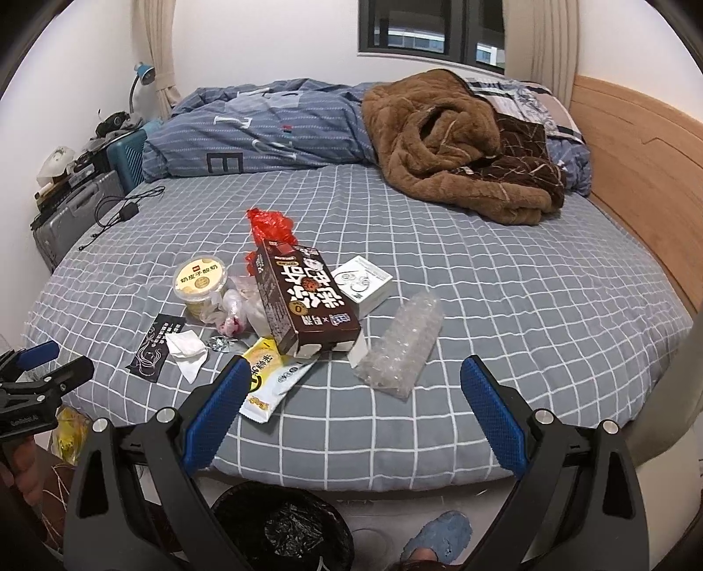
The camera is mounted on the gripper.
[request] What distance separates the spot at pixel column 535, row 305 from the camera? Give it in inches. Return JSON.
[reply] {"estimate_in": 15.5}
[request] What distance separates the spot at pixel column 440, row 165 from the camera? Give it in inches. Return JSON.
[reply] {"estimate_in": 26.4}
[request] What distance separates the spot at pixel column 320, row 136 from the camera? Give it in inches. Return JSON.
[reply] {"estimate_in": 31.7}
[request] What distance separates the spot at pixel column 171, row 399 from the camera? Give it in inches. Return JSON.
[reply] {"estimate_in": 10.3}
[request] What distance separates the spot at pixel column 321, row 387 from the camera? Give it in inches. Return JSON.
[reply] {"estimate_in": 11.4}
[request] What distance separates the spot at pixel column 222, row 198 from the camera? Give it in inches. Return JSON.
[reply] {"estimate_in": 27.2}
